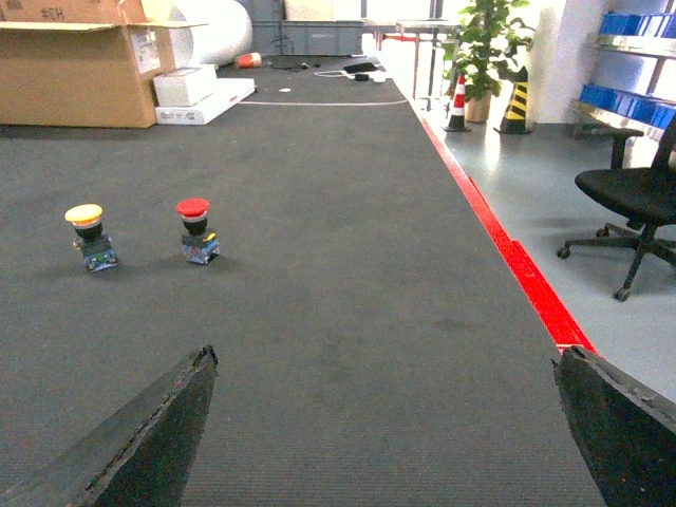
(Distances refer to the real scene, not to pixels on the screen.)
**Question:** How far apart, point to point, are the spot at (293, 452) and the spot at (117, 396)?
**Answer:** 16.4 cm

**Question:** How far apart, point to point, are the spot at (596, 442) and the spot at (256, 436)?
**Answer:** 29.3 cm

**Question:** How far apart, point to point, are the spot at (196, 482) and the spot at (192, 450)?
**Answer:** 25.6 cm

